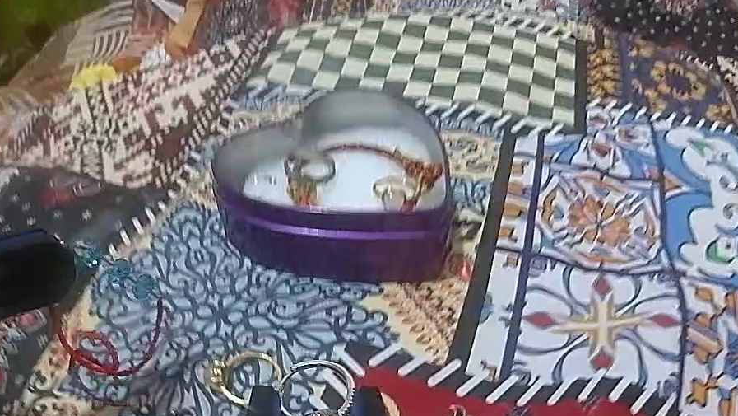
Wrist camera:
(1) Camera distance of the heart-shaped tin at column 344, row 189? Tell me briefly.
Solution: The distance between the lens and the heart-shaped tin at column 344, row 189 is 20.7 cm.
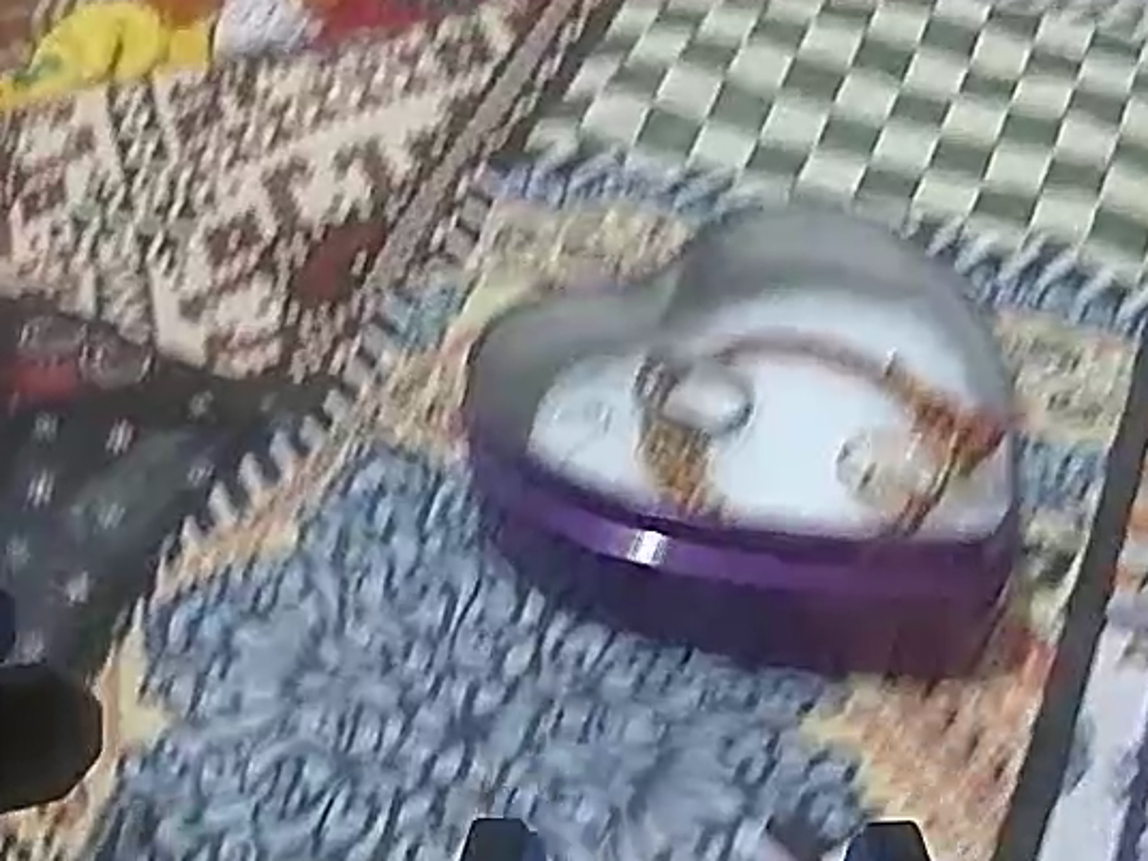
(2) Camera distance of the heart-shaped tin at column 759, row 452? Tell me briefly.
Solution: The distance between the lens and the heart-shaped tin at column 759, row 452 is 23.4 cm.
